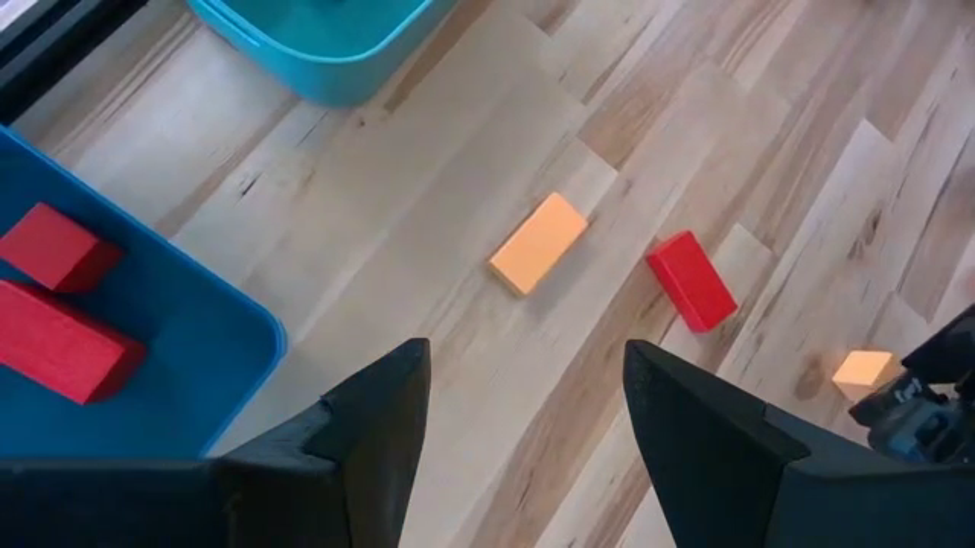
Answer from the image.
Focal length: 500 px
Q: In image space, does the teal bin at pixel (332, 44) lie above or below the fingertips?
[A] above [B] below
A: [A] above
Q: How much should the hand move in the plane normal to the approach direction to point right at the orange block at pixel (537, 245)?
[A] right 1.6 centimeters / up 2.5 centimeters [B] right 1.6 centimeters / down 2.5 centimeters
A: [B] right 1.6 centimeters / down 2.5 centimeters
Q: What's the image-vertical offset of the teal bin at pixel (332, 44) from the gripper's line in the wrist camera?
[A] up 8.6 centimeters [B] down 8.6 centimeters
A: [A] up 8.6 centimeters
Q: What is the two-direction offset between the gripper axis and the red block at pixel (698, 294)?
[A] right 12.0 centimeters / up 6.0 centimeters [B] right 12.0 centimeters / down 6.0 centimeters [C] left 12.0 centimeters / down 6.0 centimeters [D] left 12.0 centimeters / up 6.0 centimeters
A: [B] right 12.0 centimeters / down 6.0 centimeters
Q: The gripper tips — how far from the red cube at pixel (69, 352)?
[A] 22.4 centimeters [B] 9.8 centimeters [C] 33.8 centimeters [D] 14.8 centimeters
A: [A] 22.4 centimeters
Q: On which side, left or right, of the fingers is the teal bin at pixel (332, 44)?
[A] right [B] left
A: [B] left
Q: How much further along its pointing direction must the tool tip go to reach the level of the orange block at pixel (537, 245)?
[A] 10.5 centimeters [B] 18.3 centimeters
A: [B] 18.3 centimeters
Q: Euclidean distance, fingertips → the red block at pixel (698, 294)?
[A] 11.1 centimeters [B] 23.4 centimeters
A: [B] 23.4 centimeters
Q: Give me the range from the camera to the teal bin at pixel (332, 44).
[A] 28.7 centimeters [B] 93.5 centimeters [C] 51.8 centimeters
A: [A] 28.7 centimeters
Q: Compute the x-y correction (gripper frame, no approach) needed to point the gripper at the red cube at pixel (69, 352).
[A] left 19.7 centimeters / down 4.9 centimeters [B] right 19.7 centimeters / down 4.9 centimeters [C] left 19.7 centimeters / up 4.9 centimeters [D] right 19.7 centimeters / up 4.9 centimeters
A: [A] left 19.7 centimeters / down 4.9 centimeters
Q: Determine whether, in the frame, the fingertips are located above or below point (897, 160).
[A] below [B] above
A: [A] below
